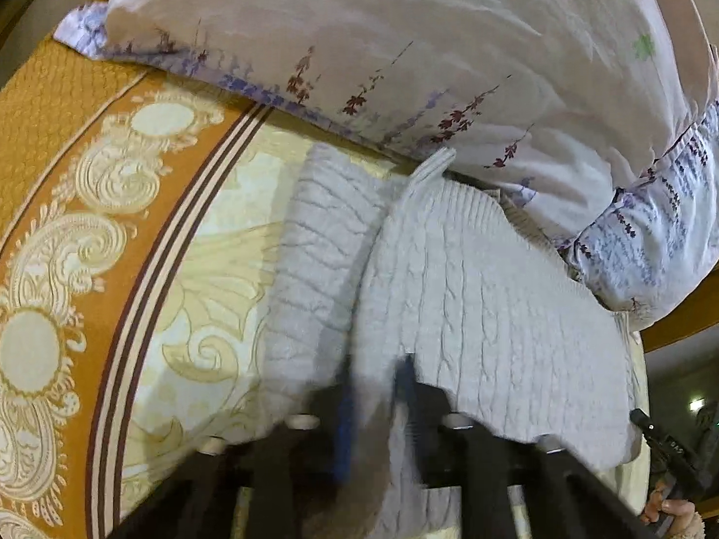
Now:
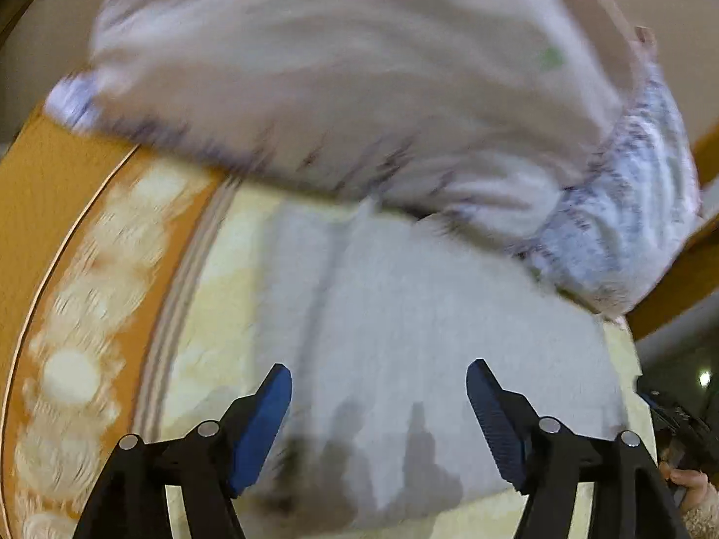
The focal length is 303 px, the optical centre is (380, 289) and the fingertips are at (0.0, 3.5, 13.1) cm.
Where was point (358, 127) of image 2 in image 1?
[422, 70]
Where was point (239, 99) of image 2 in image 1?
[279, 15]
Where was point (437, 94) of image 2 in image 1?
[522, 52]
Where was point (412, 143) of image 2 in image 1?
[480, 104]
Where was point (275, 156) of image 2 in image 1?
[314, 90]
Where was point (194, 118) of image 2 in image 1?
[218, 40]
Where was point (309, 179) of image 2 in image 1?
[352, 125]
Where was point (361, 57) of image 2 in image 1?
out of view
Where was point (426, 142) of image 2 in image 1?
[495, 106]
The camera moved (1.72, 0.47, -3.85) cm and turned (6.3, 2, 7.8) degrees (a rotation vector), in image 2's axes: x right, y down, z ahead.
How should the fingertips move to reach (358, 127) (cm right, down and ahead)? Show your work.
Match in image 1: (422, 70)
Lens distortion: too large to triangulate
Depth by eye: about 18.1 cm
Right of the camera: about -1.5 cm
Down from the camera: about -10.8 cm
Offset = (right, down, depth) - fingertips = (-1.5, -10.8, 18.1) - (0.0, 3.5, 13.1) = (-1.5, -14.3, 5.0) cm
Between the fingers? no
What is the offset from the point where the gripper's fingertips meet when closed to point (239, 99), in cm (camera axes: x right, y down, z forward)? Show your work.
Match in image 1: (279, 15)
Lens distortion: too large to triangulate
Depth by eye: about 14.8 cm
Right of the camera: about -8.9 cm
Down from the camera: about -12.0 cm
Offset = (right, down, depth) - fingertips = (-8.9, -12.0, 14.8) - (0.0, 3.5, 13.1) = (-8.9, -15.5, 1.7) cm
Between the fingers? no
